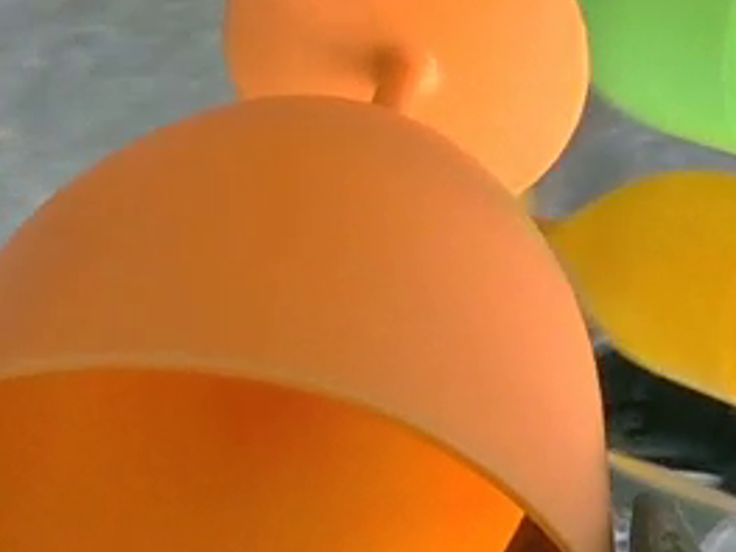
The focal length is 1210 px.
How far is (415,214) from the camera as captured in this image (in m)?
0.134

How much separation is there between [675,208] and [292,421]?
0.843 ft

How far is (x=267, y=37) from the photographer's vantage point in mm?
250

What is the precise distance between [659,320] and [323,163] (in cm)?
29.7

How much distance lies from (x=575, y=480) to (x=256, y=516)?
0.235ft

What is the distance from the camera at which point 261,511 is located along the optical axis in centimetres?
17.6

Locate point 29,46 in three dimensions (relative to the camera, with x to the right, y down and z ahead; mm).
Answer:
(-97, -67, 395)

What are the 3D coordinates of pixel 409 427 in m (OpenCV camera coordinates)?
(0.004, 0.013, 0.103)

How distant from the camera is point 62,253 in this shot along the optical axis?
123 mm

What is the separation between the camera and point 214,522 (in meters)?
0.173

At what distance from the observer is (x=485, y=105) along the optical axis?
0.808 ft

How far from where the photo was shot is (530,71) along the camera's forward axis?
0.805 ft

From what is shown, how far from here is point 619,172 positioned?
23.40 inches

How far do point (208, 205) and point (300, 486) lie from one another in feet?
0.209

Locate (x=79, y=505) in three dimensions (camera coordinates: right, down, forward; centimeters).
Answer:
(-3.6, 3.0, 16.5)

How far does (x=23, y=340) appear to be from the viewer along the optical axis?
10.9 centimetres
